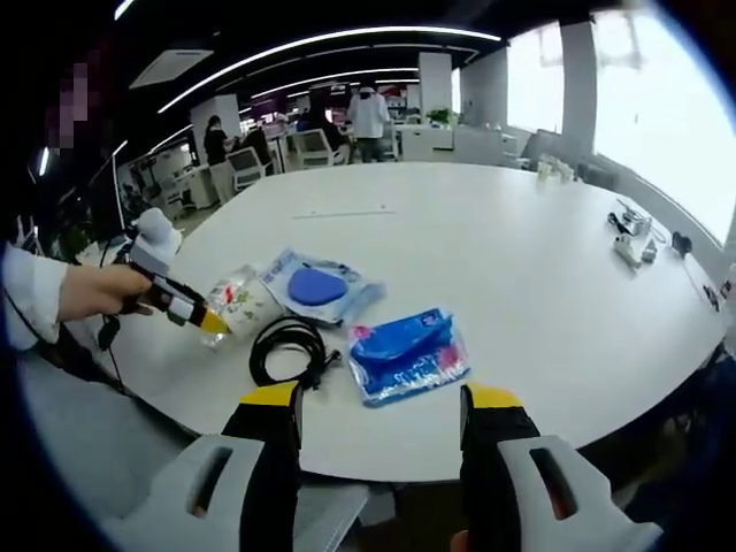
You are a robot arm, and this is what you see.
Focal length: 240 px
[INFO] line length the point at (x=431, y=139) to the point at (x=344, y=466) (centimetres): 326
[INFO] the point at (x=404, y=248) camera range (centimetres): 47
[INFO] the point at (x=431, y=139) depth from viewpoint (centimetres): 268
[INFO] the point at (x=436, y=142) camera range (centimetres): 270
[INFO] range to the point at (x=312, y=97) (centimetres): 255
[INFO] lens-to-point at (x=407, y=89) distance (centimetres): 424
